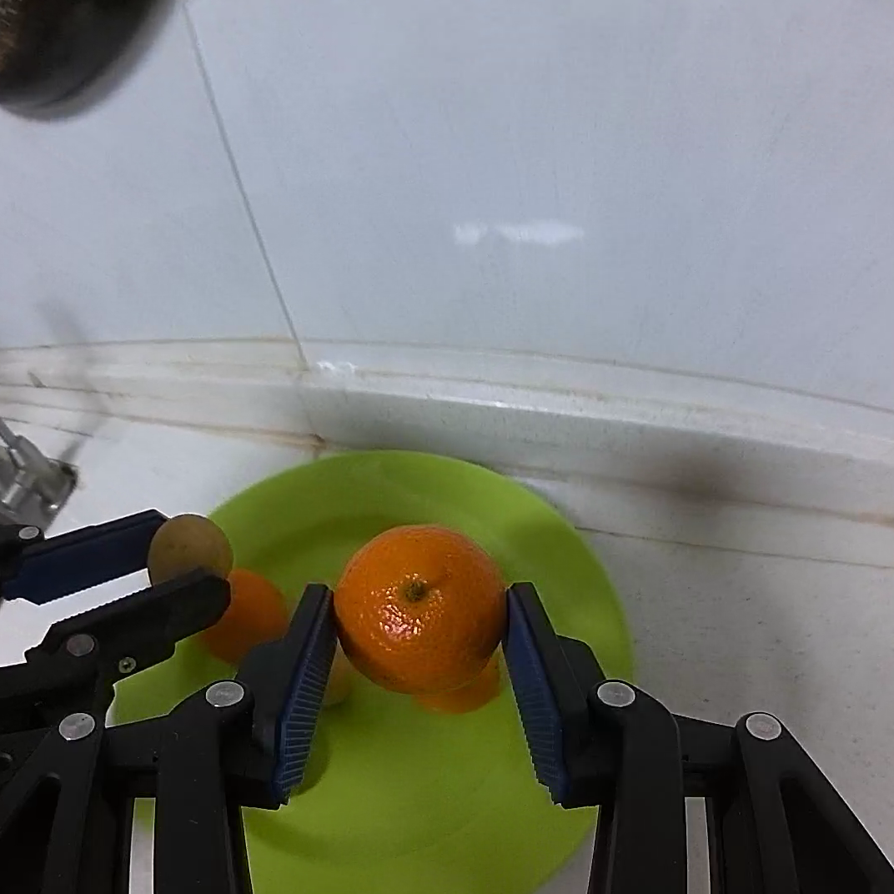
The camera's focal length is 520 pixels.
If this shot were displayed unmirrored, unlike a selfie preview, is the tan round fruit at (186, 545) on the left or right of the small orange fruit at (418, 601)?

left

Were the photo reflected across its vertical midline, where would the tan round fruit at (186, 545) end up, left or right?

right

